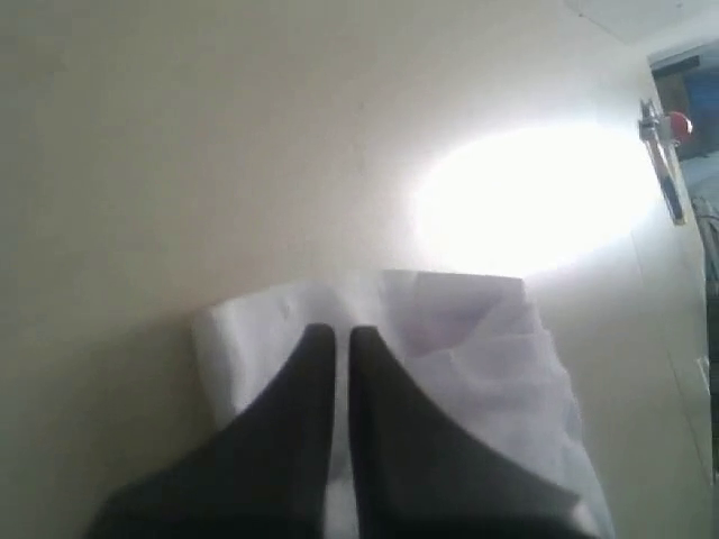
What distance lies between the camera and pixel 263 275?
0.596ft

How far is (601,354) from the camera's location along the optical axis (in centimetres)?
46.5

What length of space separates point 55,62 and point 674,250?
1.09 metres

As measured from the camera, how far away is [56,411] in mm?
123

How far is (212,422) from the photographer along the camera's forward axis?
15.3 centimetres

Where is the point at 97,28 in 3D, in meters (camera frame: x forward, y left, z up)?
(0.156, 0.073, 0.060)

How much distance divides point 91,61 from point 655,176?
1101 millimetres

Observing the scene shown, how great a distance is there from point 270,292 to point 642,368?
51.8 centimetres

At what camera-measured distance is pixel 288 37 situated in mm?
226

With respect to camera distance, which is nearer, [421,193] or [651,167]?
[421,193]

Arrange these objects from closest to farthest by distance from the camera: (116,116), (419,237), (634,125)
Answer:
(116,116)
(419,237)
(634,125)

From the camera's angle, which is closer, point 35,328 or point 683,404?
point 35,328

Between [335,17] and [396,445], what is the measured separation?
0.23 m

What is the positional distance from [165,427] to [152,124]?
0.278 feet

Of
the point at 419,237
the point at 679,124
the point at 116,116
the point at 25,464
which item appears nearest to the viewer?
the point at 25,464

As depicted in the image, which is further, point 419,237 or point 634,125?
point 634,125

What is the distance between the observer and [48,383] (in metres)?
0.12

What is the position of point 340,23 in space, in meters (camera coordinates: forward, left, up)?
(0.261, 0.008, 0.104)

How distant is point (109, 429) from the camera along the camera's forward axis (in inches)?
5.15

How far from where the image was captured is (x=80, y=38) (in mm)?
151

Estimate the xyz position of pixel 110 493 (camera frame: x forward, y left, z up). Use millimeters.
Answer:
(127, 56, -57)

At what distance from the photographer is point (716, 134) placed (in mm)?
2776

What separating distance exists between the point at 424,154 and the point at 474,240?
0.200 feet
